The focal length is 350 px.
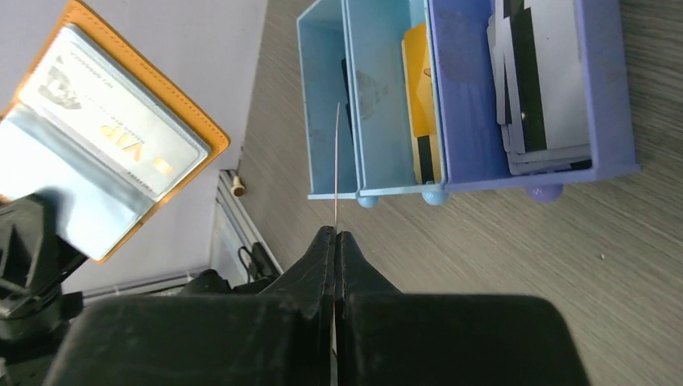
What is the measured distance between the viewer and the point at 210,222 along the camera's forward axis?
79.8cm

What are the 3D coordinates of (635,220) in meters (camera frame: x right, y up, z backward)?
(0.163, -0.015, -0.192)

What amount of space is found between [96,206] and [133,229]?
0.027m

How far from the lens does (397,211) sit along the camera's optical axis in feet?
1.104

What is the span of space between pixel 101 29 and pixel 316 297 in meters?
0.192

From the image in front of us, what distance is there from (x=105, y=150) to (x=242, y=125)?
0.424 m

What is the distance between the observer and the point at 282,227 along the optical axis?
20.95 inches

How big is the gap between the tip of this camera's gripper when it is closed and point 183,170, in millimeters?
122

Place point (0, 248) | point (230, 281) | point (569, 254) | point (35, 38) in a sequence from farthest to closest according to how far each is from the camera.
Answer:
point (230, 281), point (35, 38), point (0, 248), point (569, 254)

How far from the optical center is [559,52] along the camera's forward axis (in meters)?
0.195

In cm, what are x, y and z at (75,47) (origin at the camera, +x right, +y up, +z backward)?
(-14.0, 7.7, -18.0)

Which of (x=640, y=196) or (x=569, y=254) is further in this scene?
(x=569, y=254)

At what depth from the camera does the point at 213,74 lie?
603mm

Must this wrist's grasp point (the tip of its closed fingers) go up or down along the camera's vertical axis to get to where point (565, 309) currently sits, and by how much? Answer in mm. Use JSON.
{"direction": "down", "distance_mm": 58}

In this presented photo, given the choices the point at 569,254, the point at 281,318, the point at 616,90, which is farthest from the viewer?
the point at 569,254

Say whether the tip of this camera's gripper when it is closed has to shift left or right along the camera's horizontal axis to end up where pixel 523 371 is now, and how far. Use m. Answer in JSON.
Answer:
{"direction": "right", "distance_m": 0.019}

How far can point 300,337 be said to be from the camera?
0.042 meters

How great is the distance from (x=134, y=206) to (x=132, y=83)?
0.267 ft

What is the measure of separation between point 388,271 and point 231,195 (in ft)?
1.440

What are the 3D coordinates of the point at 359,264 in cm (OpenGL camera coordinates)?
(0.5, -2.0, -9.9)

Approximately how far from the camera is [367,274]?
91 mm

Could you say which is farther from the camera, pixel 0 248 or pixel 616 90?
pixel 0 248

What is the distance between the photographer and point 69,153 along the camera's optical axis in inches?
8.31

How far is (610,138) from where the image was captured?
160 mm

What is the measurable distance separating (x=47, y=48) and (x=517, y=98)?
0.267 m

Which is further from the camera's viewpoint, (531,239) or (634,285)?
(531,239)

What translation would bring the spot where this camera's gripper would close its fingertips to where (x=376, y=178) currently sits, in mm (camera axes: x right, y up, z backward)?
(28, 29, -117)
